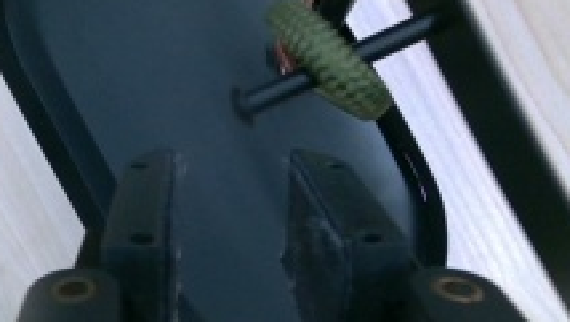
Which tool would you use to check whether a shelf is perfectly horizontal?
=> A spirit level
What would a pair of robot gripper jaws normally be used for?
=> They are used to grasp and hold objects so a robot can move them.
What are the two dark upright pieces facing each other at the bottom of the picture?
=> Gripper jaws
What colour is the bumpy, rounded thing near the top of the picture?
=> It is a dull olive green.
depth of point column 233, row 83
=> Approx. 29.7 cm
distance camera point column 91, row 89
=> Approx. 29.5 cm
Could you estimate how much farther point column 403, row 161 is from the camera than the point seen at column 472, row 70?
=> Approx. 18.4 cm
